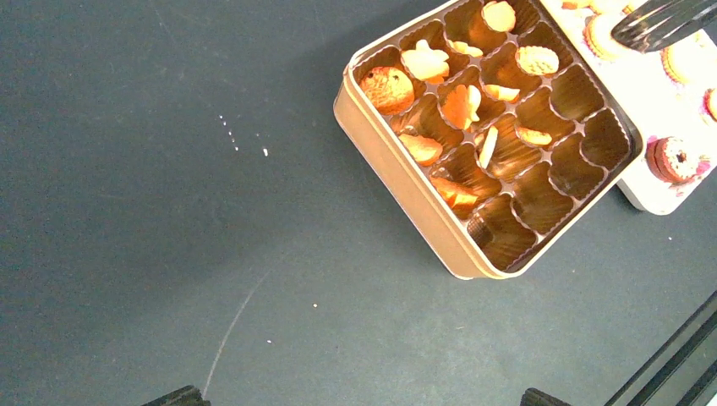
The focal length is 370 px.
> nearer the camera? point (153, 110) or point (659, 118)
(A) point (153, 110) (B) point (659, 118)
(A) point (153, 110)
> Of the two, point (632, 108) and point (571, 130), which is closest to the camera?
(A) point (632, 108) (B) point (571, 130)
(B) point (571, 130)
> what depth is point (21, 269) at
(A) 67.4 cm (B) 32.2 cm (C) 22.2 cm (D) 46.6 cm
(C) 22.2 cm
> I want to know how far point (121, 104) is from the camera.
(A) 12.1 cm (B) 25.4 cm (C) 53.2 cm
(B) 25.4 cm
> How far away does point (658, 388) sit from the point where this was shot?
(A) 55.3 cm (B) 30.3 cm
(B) 30.3 cm
> How long would a straight line from point (21, 269) to point (153, 110) be?
(A) 96.6 cm (B) 25.0 cm (C) 49.2 cm (D) 12.8 cm
(D) 12.8 cm
